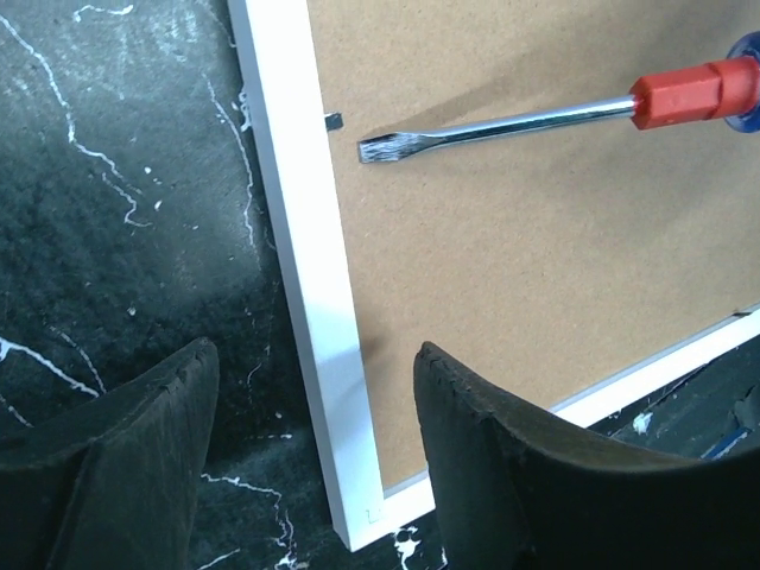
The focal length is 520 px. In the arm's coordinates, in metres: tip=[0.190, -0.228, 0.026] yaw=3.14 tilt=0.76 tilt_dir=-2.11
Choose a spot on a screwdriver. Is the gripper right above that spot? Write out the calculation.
Screwdriver: pixel (755, 88)
Where the gripper would land: (313, 351)
Offset right in the image ≈ 0.092 m
Offset up in the image ≈ 0.071 m
Image right, in the arm's axes = (cos(yaw), sin(yaw)) = (cos(3.14), sin(3.14)) = (-1.000, 0.002)
Image up, in the arm's axes = (-sin(yaw), cos(yaw)) = (-0.002, -1.000)
Move = offset right × image right + offset up × image up = 0.092 × (-1.000, 0.002) + 0.071 × (-0.002, -1.000) = (-0.092, -0.071) m
New position = tip + move = (0.190, -0.228) + (-0.092, -0.071) = (0.098, -0.299) m
Distance to move = √((-0.092)² + (-0.071)²) = 0.116 m
Lined up (within 0.02 m)? 0.116 ≥ 0.02, so no
